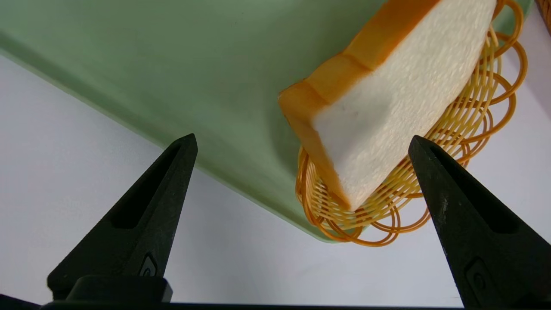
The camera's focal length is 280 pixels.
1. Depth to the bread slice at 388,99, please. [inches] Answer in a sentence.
The estimated depth of the bread slice at 388,99 from the camera is 5.3 inches.
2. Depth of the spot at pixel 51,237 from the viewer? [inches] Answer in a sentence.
The range from the camera to the spot at pixel 51,237 is 7.1 inches.
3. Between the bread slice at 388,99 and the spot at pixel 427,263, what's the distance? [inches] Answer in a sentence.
The distance separating the bread slice at 388,99 and the spot at pixel 427,263 is roughly 9.0 inches.
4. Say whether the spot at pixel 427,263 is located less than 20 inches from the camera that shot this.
yes
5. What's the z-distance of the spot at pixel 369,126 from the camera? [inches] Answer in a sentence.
From where the picture was taken, the spot at pixel 369,126 is about 5.4 inches away.
